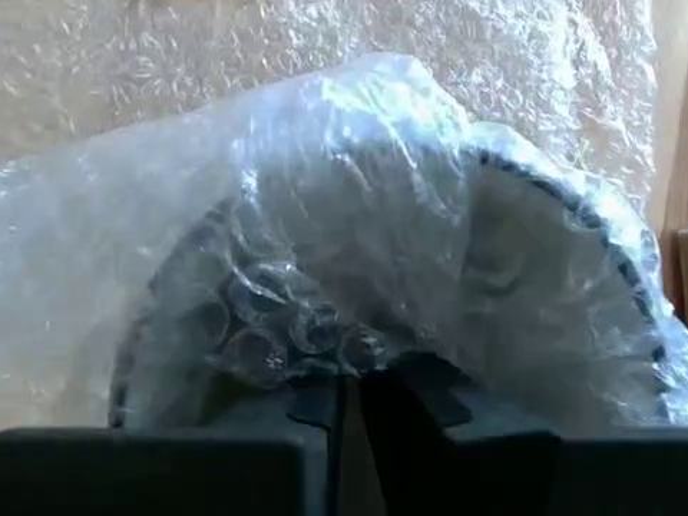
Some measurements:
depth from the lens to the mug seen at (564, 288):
3.3 inches
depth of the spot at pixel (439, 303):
3.3 inches
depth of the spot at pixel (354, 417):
3.7 inches
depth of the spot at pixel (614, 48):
6.4 inches
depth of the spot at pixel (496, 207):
3.3 inches
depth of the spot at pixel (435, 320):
3.3 inches
